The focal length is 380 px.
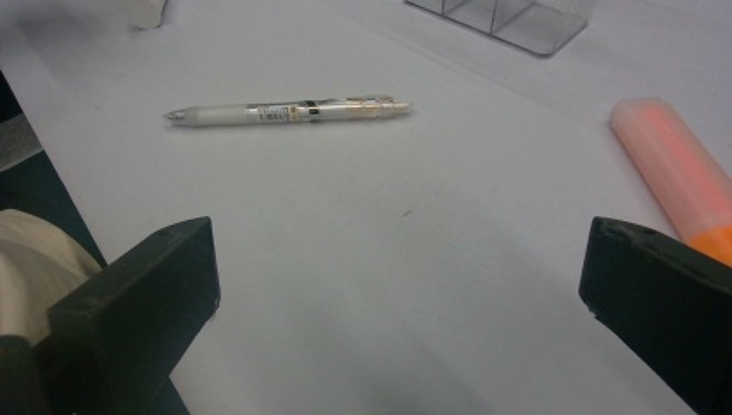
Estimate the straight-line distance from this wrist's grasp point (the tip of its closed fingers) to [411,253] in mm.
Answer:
59

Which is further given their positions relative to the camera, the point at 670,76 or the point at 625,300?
the point at 670,76

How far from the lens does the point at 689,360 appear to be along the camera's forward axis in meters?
0.066

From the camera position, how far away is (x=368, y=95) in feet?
0.764

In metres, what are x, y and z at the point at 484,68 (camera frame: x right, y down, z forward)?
(0.076, -0.088, 0.238)

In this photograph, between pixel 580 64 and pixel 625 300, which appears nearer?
pixel 625 300

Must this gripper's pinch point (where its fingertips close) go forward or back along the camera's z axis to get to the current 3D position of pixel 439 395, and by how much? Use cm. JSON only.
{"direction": "forward", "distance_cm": 2.3}

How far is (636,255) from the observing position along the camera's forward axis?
7.5 centimetres

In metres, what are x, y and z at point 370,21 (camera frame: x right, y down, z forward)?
(0.004, -0.139, 0.282)

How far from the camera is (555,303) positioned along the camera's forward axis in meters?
0.150

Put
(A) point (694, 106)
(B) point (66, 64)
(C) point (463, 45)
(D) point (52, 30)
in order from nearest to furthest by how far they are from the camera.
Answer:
(A) point (694, 106)
(C) point (463, 45)
(B) point (66, 64)
(D) point (52, 30)

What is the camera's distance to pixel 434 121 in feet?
0.703

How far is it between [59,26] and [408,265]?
366 millimetres

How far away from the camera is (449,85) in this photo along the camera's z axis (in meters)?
0.232

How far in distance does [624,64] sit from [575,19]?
5.5 cm

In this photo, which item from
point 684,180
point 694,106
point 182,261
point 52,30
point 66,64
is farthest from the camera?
point 52,30

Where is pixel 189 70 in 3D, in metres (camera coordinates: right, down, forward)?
(-0.125, -0.097, 0.266)

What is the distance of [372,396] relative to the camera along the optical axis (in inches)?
5.37

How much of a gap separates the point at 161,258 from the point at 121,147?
0.196 m

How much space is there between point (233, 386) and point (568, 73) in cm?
24.5

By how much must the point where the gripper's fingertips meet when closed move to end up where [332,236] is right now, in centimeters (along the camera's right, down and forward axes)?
(-2.4, 0.7, 6.4)

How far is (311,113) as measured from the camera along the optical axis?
0.218 meters

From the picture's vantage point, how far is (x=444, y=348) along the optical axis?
14.4 cm

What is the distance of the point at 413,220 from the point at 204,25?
0.815 feet

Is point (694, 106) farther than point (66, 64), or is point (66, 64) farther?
point (66, 64)

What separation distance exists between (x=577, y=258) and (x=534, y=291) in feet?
0.084

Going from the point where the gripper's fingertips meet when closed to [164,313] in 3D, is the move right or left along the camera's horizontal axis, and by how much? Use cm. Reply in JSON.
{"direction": "left", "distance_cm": 4.6}
